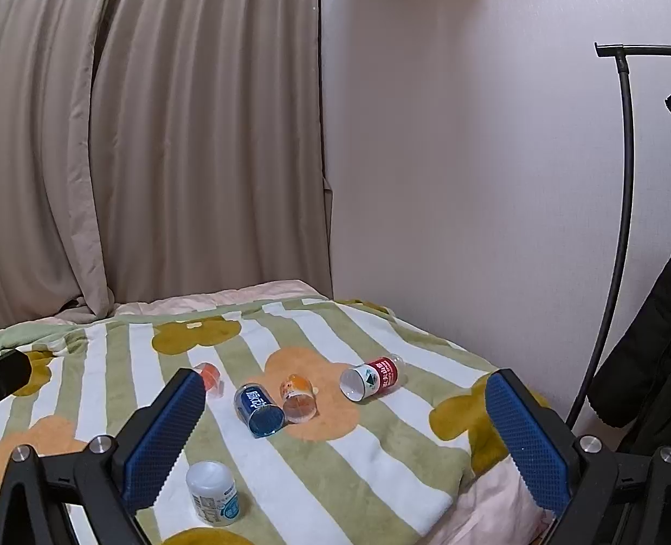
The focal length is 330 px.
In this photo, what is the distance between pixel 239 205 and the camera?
1.281 metres

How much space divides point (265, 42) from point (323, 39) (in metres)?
0.267

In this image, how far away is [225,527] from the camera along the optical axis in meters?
0.307

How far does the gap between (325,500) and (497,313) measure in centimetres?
62.5

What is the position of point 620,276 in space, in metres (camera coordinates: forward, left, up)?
(0.352, -0.410, -0.003)

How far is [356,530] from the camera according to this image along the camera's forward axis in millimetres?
318

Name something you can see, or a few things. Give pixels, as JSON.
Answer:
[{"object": "rack", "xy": [628, 177]}]

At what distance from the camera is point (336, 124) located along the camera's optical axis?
4.132 ft

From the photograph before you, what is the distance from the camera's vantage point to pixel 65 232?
813 mm

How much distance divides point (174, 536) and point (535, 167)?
0.925m

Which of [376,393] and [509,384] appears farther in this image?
[376,393]

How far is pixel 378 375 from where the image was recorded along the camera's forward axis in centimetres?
57.1

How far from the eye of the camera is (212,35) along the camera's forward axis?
106.1cm

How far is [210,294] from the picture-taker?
3.928 ft

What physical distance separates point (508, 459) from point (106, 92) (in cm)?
154.8

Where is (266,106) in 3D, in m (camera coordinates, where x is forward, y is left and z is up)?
(1.244, 0.286, 0.687)

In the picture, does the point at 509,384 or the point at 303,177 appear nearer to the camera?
the point at 509,384

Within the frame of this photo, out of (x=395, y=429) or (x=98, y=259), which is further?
(x=98, y=259)
